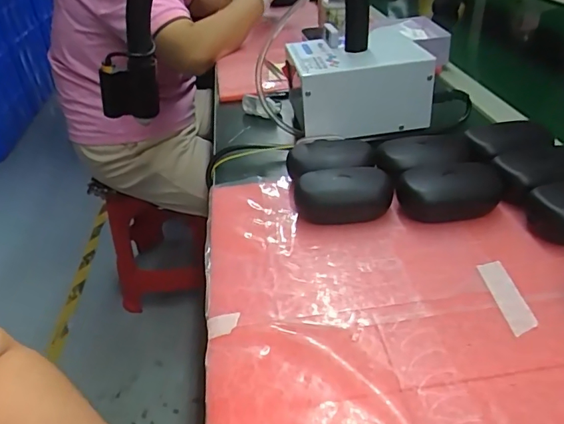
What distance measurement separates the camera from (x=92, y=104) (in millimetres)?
994

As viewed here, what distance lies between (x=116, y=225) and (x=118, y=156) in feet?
1.190

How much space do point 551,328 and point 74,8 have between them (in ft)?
3.063

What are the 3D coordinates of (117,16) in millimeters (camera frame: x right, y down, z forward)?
(-296, -352, 848)

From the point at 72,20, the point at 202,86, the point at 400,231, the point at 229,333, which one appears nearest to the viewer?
the point at 229,333

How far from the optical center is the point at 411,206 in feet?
1.355

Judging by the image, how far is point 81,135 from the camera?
1028 mm

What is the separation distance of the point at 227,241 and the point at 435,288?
178 mm

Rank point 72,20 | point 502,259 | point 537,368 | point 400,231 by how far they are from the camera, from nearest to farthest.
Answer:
point 537,368 → point 502,259 → point 400,231 → point 72,20

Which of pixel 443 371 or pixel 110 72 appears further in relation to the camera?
pixel 110 72

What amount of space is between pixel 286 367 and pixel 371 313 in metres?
0.073

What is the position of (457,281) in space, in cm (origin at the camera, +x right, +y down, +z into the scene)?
(13.0, 5.2, 34.7)

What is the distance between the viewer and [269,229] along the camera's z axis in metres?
0.422

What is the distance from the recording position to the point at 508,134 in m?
0.460

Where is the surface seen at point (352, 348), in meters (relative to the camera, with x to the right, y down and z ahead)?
(0.047, 0.090, 0.309)

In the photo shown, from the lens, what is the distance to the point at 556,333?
304mm

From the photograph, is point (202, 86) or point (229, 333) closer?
point (229, 333)

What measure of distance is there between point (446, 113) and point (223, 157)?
27.2 cm

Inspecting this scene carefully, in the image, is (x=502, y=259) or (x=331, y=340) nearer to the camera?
(x=331, y=340)

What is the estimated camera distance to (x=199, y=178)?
105.3cm

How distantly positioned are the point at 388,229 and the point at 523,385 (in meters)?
0.163

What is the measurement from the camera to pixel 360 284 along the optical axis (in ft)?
1.171

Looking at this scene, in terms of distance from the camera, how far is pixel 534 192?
379 millimetres
